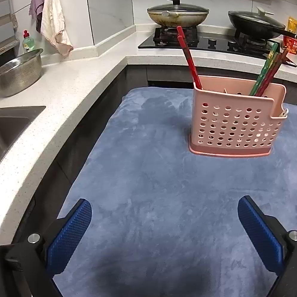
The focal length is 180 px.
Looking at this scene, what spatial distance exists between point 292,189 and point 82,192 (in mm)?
414

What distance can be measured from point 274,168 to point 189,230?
0.730ft

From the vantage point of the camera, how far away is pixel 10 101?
0.532 m

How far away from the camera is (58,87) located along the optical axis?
525 millimetres

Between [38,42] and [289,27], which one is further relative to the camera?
[289,27]

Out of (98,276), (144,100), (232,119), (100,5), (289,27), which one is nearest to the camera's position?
(98,276)

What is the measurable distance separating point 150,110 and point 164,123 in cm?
6.6

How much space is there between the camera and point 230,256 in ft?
0.734

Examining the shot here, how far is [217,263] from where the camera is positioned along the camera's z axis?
0.720 ft

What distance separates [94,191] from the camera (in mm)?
332

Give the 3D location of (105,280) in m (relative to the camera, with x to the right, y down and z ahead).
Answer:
(-0.068, 0.197, 0.218)

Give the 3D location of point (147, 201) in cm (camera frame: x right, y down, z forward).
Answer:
(-0.3, 9.0, 30.8)

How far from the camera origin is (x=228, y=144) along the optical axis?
33.5 cm

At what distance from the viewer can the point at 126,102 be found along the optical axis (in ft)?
1.704

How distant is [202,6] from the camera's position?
871mm

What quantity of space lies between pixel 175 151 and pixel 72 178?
0.936ft

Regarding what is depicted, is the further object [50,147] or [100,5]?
[100,5]
